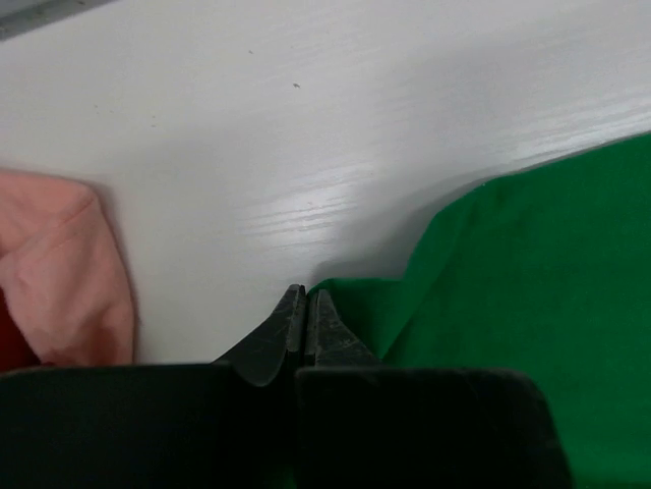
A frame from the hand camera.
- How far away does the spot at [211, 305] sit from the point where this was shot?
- roughly 6.9 inches
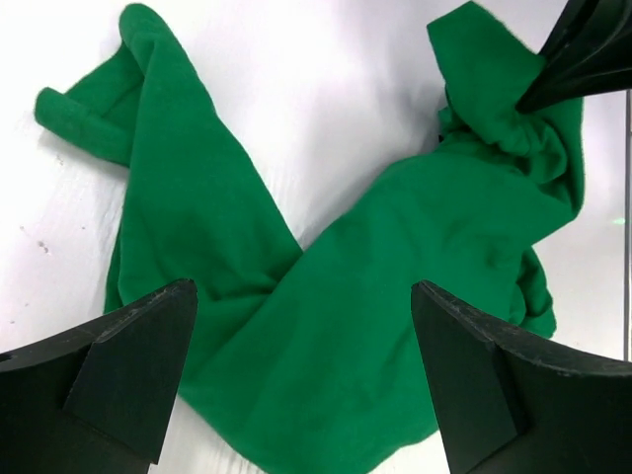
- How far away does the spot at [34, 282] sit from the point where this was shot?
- roughly 7.1 inches
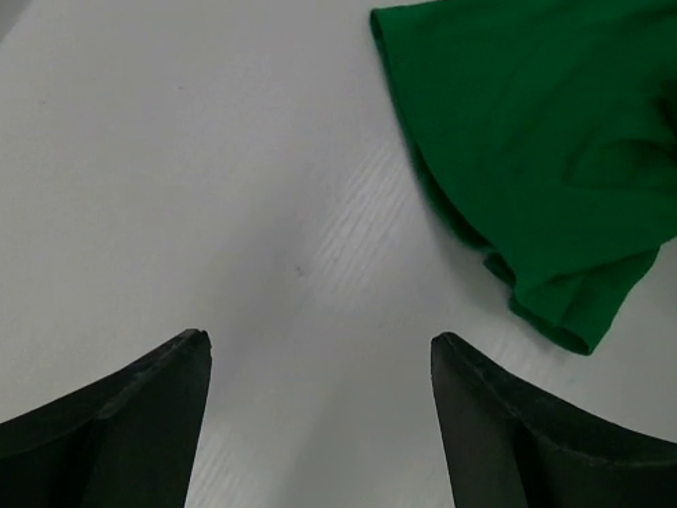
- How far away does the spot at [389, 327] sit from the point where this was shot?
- roughly 10.7 inches
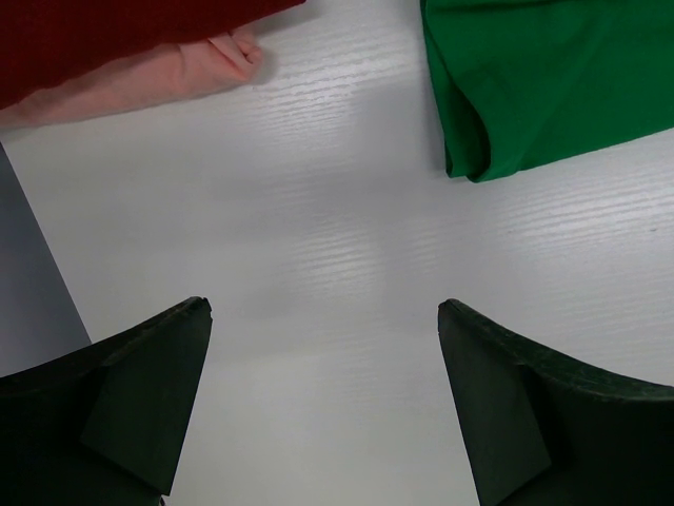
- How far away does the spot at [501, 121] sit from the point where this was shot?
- roughly 7.3 inches
